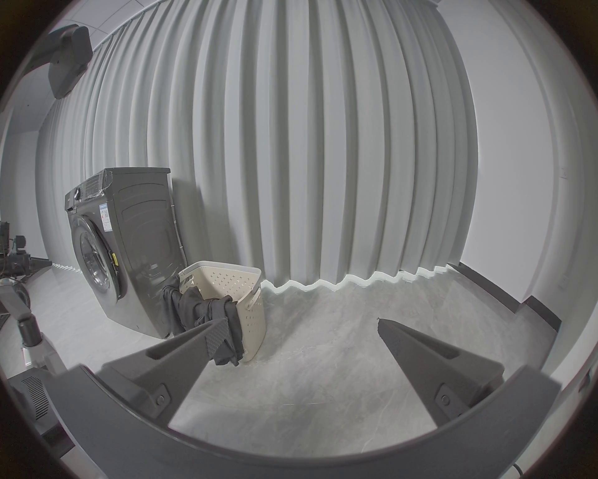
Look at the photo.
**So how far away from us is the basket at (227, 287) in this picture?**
Approximately 75.3 cm.

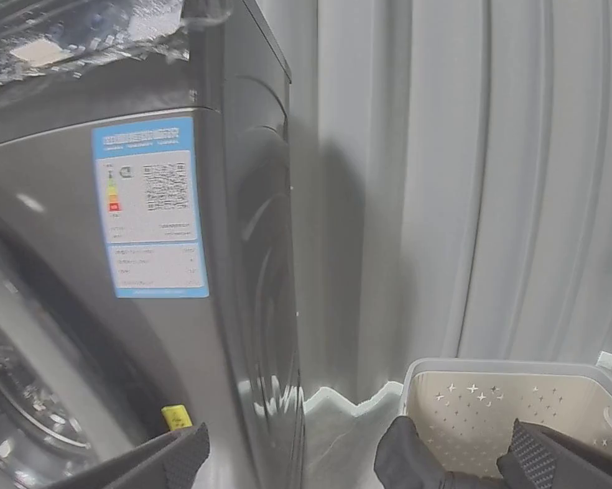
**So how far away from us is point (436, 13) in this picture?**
Approximately 62.7 cm.

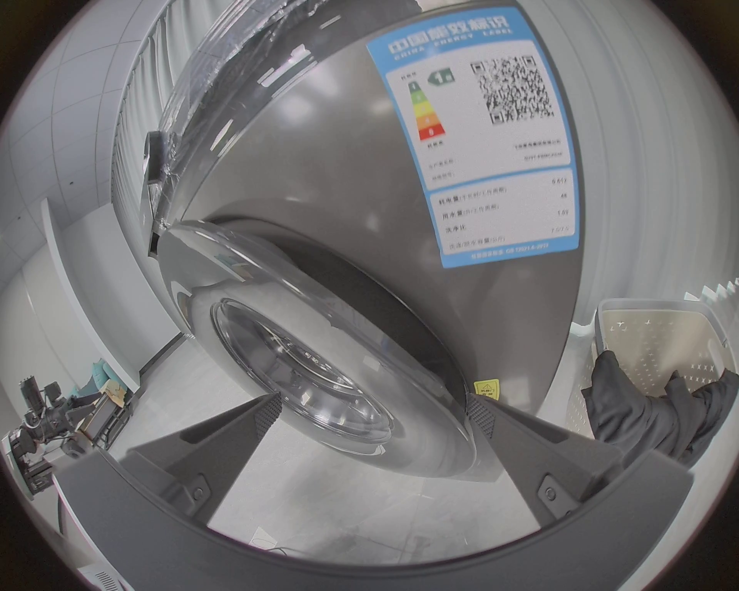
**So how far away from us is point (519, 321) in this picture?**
Approximately 9.6 cm.

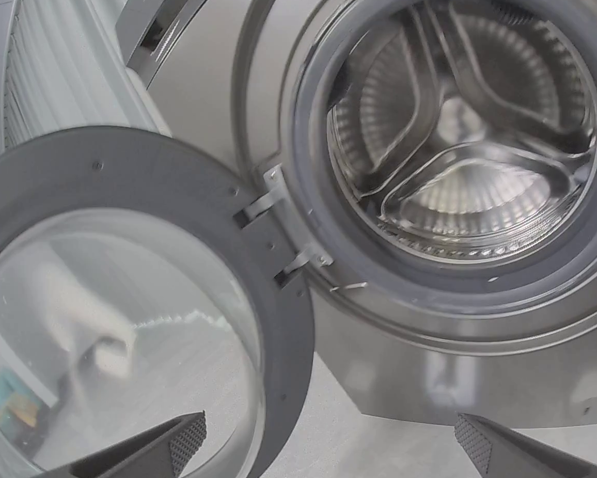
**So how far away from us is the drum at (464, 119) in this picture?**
Approximately 40.2 cm.

